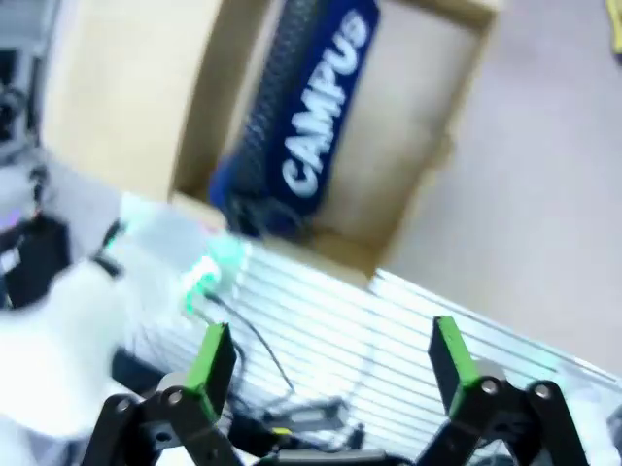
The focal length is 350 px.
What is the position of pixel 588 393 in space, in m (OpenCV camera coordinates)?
(0.521, 0.290, 0.470)

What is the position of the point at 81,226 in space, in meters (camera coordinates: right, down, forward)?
(-1.345, -0.075, 1.765)

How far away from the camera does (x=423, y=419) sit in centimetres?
59.7

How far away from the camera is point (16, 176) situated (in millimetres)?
1510

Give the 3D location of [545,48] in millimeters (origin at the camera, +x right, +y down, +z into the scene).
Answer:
(209, -171, 232)

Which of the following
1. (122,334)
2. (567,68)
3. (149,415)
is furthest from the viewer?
(122,334)

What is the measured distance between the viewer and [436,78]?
0.271 m

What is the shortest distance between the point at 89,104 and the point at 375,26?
10.40 inches

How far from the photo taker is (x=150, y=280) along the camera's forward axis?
43.2cm

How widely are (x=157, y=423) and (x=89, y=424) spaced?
0.260 m

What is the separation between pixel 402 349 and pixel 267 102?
0.469 meters

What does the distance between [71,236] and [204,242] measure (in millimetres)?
1812

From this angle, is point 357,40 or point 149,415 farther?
point 357,40

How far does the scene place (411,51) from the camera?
26.7 centimetres

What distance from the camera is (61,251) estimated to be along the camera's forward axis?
175.6 centimetres

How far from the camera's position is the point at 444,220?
0.315 m

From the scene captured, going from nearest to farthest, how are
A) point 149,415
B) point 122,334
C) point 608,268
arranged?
point 149,415 < point 608,268 < point 122,334

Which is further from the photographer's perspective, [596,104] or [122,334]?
[122,334]

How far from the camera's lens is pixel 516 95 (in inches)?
10.11

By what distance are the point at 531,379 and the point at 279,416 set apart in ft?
1.619

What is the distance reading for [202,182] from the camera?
31.5 centimetres

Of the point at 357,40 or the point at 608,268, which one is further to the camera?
the point at 608,268

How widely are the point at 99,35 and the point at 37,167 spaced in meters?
2.065
